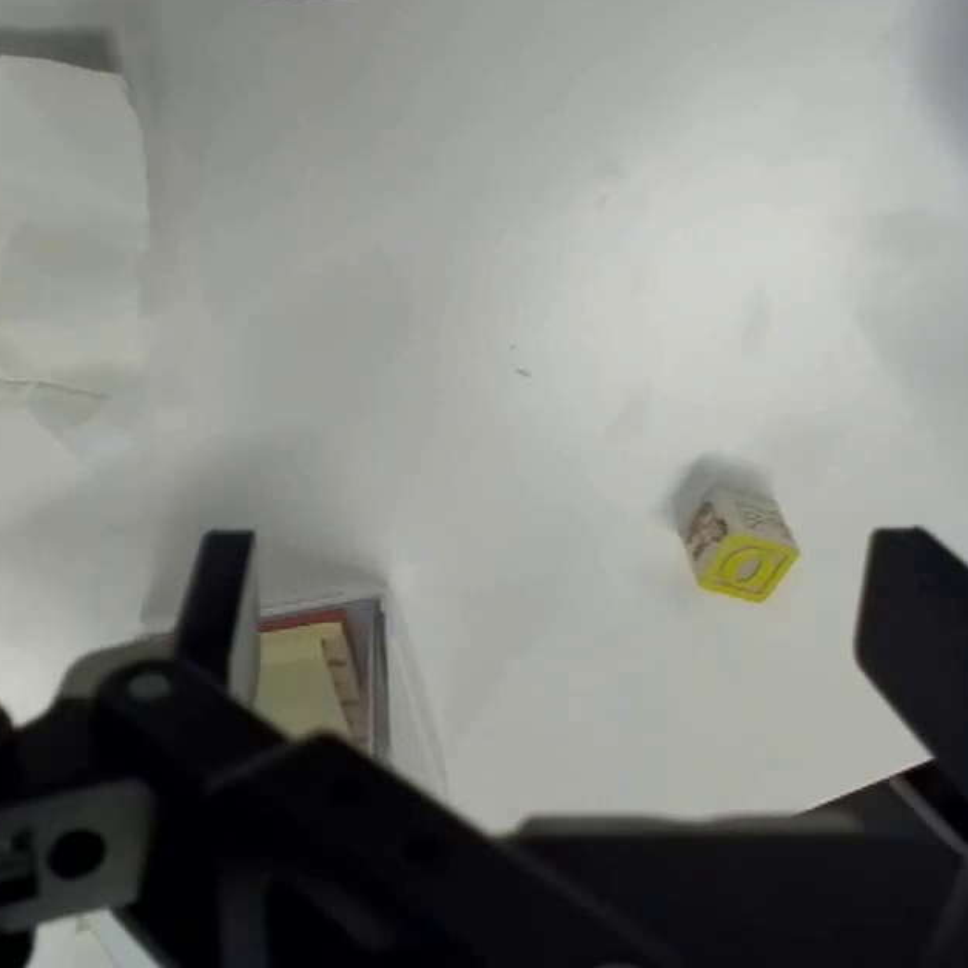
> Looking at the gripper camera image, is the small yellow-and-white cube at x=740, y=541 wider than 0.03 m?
Yes
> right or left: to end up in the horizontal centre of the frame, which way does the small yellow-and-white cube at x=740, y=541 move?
Left
